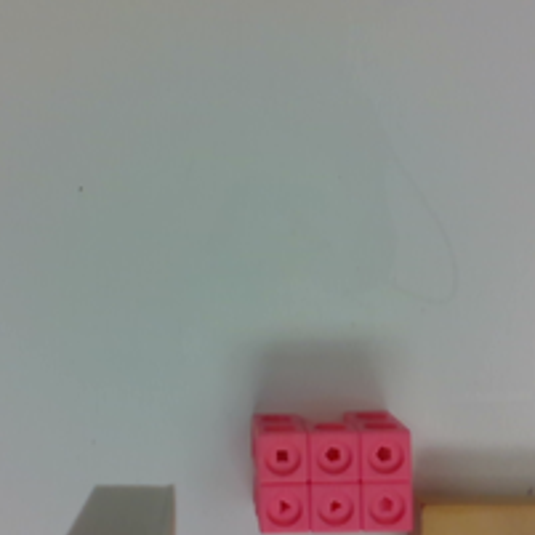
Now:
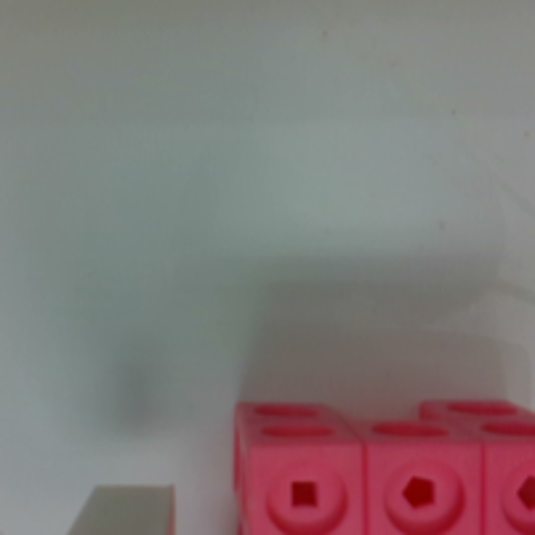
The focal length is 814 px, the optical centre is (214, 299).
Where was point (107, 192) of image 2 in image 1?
[186, 311]
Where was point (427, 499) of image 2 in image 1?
[336, 457]
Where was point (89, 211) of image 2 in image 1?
[177, 320]
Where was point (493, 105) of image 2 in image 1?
[377, 263]
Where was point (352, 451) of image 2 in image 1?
[303, 436]
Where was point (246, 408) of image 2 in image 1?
[257, 417]
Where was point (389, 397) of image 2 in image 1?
[328, 410]
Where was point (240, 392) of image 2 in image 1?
[254, 408]
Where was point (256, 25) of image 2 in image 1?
[259, 227]
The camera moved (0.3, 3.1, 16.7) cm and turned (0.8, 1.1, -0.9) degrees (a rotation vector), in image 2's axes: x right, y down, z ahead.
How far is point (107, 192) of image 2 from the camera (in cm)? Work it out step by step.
Match in image 1: (186, 311)
Lens distortion: small
Corrected for the turn = (186, 311) rotated by (-0.8, -1.1, 0.9) degrees = (170, 322)
Shift in y = 322 - 192 = 130 px
Pixels from centre = 322 - 299 = 23 px
Depth = (focal length * move down - pixels from centre * move ahead) / shift = (814 * 3.1 - 23 * 16.7) / 130 = (2523.4 - 384.1) / 130 = 2139.3 / 130 = 16.5 cm
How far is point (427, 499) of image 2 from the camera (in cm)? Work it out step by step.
Match in image 1: (336, 457)
Lens distortion: small
Corrected for the turn = (336, 457) rotated by (-0.8, -1.1, 0.9) degrees = (318, 470)
Shift in x = 318 - 427 = -109 px
Pixels from centre = 318 - 214 = 104 px
Depth = (focal length * move right - pixels from centre * move ahead) / shift = (814 * 0.3 - 104 * 16.7) / (-109) = (244.2 - 1736.8) / (-109) = -1492.6 / (-109) = 13.7 cm
